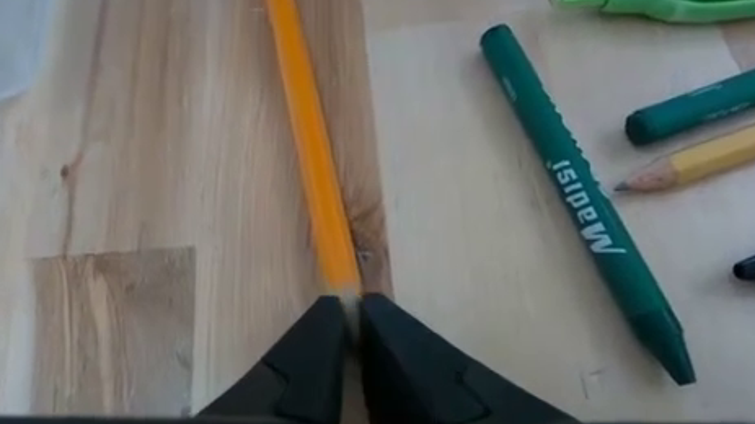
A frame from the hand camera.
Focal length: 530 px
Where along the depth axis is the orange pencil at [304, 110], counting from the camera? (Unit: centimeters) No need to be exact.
Depth: 13 centimeters.
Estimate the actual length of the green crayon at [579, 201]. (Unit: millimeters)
I'd say 88 millimeters.
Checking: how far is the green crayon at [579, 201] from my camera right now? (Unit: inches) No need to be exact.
Around 4 inches.
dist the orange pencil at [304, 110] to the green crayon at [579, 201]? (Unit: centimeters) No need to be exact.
I'd say 7 centimeters.
